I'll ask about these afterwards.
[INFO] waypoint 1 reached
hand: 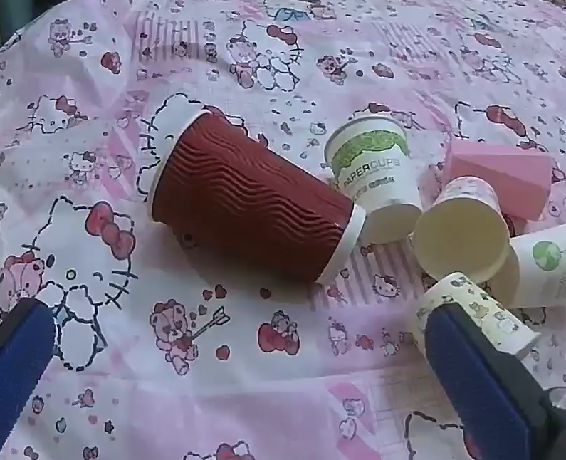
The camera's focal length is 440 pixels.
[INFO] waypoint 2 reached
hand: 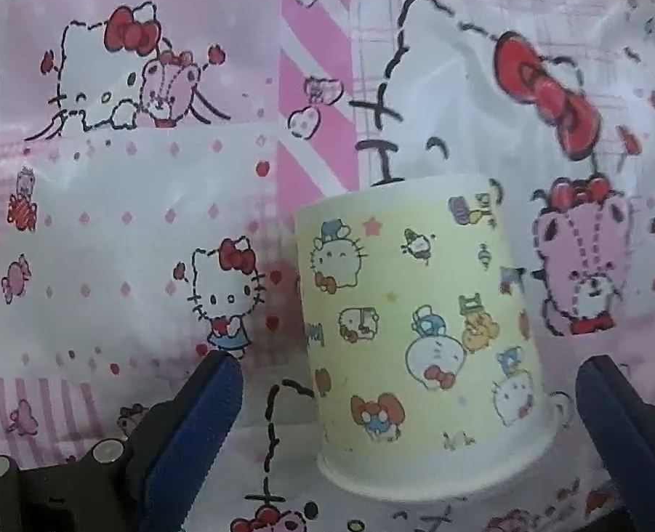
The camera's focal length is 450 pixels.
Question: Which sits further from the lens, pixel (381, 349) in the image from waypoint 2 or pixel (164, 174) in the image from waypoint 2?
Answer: pixel (164, 174) in the image from waypoint 2

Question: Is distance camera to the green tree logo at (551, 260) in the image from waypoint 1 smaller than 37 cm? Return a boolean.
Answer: True

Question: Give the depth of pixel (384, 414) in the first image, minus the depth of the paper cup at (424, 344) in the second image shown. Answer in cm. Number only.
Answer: 15.7

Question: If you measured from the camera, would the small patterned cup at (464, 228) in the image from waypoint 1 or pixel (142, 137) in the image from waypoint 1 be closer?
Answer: small patterned cup at (464, 228) in the image from waypoint 1

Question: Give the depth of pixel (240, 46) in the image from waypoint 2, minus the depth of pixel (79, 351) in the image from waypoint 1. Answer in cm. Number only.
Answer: -8.8

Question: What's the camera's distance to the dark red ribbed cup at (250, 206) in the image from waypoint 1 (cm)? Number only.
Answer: 26.5

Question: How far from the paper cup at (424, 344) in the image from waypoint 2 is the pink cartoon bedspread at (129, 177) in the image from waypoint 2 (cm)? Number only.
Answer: 10.9

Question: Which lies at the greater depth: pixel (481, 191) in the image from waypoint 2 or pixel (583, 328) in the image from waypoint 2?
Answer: pixel (583, 328) in the image from waypoint 2

